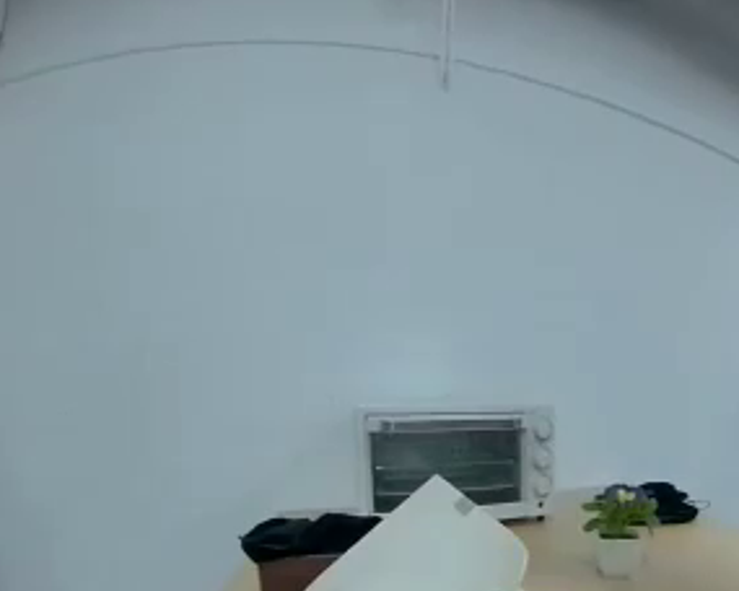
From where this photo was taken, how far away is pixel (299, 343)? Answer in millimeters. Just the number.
1032

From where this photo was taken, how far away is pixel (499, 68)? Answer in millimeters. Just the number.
1284

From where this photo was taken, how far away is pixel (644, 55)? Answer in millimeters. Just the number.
1392

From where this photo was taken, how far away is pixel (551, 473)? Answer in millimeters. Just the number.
693

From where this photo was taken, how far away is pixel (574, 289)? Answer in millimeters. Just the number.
1094

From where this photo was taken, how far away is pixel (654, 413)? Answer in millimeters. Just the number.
1003

